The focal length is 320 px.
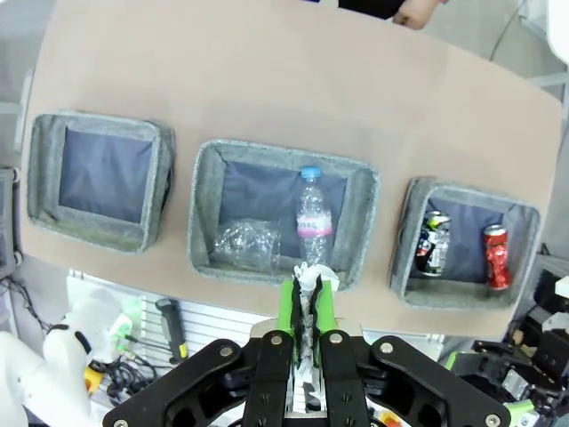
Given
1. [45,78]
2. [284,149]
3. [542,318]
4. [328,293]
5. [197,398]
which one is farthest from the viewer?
[542,318]

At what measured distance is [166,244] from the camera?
0.579 m

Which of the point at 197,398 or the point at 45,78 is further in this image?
the point at 45,78

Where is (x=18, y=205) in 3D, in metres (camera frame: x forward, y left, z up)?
(1.387, 1.568, 0.079)

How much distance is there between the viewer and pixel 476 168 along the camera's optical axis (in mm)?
565

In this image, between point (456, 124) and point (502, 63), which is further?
point (502, 63)

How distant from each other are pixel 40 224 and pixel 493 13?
2153 millimetres

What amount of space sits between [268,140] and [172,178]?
187 mm

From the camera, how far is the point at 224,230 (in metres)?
0.568

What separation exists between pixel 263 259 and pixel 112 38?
52.2 centimetres

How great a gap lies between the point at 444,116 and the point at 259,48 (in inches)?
14.39

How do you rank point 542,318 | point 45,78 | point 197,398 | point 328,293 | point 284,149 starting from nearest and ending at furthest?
point 197,398, point 328,293, point 284,149, point 45,78, point 542,318

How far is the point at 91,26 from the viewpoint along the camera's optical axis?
0.482m

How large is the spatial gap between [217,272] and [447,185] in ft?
1.338

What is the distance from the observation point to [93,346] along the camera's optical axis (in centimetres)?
60.4

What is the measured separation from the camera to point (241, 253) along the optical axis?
559mm

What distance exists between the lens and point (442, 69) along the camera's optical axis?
0.524 m

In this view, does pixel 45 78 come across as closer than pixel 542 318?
Yes

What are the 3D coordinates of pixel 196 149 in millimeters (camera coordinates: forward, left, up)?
(544, 164, 123)

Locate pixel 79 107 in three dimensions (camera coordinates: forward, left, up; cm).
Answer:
(51.8, 41.6, 22.1)

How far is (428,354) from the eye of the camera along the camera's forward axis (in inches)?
31.33

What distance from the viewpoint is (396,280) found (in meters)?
0.564

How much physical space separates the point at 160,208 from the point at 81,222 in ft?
0.653
